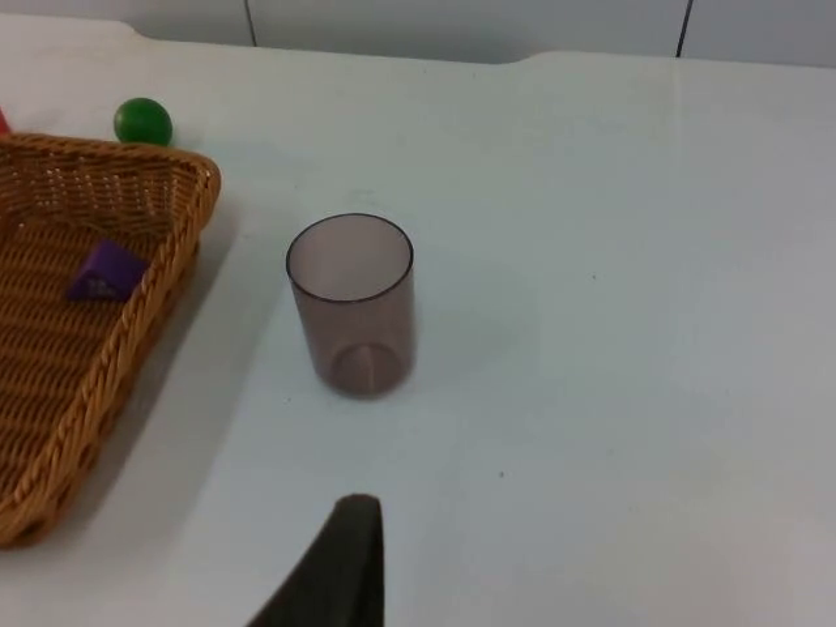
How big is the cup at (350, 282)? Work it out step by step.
True size ≈ 10.6 cm
Endpoints: (349, 214), (352, 395)
Size in the image = √((352 - 349)² + (395 - 214)²) = 181 px
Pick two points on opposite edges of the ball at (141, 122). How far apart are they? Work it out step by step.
True size ≈ 4.3 cm
Endpoints: (114, 122), (171, 122)
Size in the image = 171 - 114 = 57 px
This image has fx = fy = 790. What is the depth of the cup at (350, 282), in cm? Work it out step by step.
Depth = focal length · true size / size in the image = 790 · 10.6 / 181 = 46.3 cm
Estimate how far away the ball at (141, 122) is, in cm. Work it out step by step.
Depth = focal length · true size / size in the image = 790 · 4.3 / 57 = 59.6 cm
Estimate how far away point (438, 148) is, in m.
0.650
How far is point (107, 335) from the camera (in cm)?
51.3
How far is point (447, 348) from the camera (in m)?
0.508
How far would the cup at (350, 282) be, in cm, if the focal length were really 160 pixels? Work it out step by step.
Depth = focal length · true size / size in the image = 160 · 10.6 / 181 = 9.4 cm
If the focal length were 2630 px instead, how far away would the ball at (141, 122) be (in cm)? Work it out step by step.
Depth = focal length · true size / size in the image = 2630 · 4.3 / 57 = 198.4 cm
